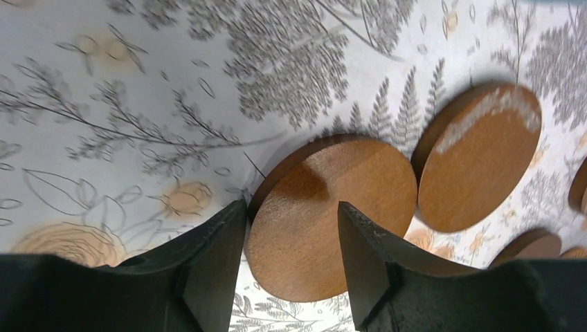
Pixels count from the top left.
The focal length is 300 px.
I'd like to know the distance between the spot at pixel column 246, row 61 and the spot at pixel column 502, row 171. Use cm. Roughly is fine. About 20 cm
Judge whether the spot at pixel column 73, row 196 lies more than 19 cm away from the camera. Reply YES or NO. NO
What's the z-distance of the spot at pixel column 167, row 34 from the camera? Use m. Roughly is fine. About 0.11 m
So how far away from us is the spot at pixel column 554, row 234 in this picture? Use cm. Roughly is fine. About 30 cm
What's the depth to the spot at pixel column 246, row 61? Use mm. About 123 mm
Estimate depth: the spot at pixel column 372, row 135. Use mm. About 165 mm
